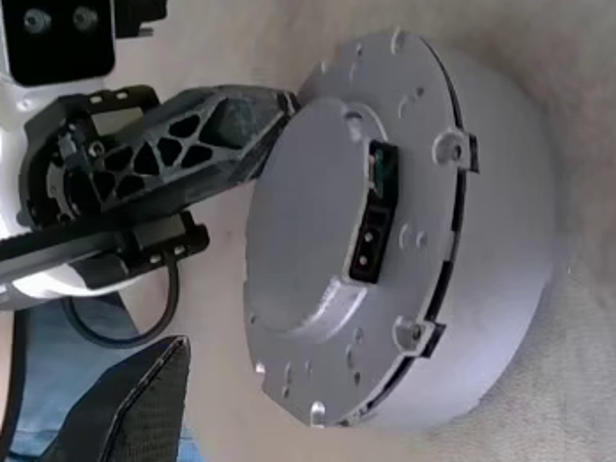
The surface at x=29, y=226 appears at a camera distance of 0.229 m.
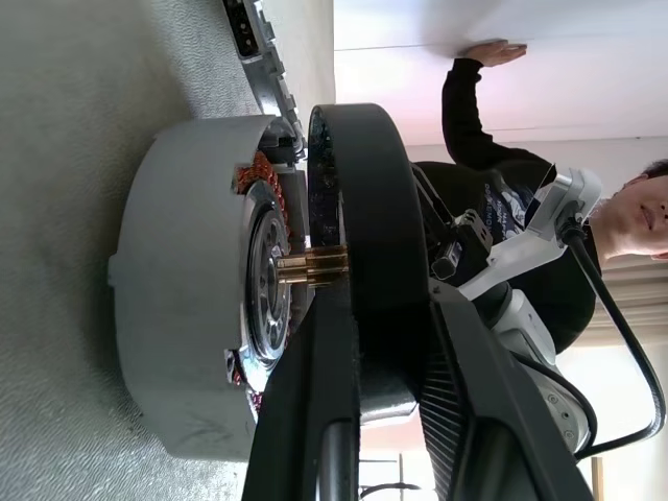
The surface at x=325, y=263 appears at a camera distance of 0.106 m.
